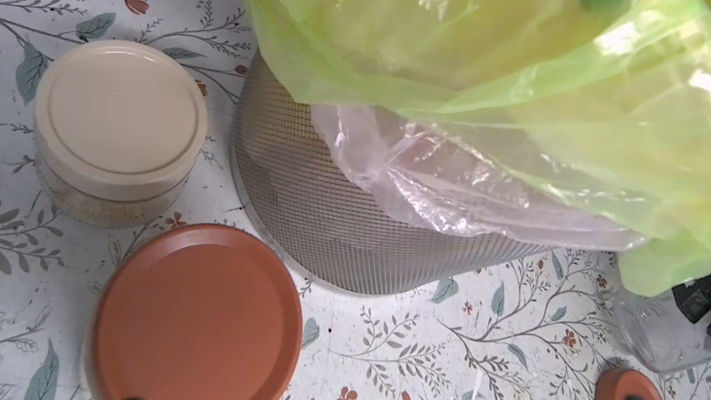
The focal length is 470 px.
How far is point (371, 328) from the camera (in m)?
0.347
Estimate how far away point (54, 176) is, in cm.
23.5
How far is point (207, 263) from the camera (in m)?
0.196
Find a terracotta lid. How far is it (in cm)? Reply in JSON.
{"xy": [195, 343], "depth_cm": 18.2}
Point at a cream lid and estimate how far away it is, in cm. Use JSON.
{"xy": [121, 110], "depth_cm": 23.9}
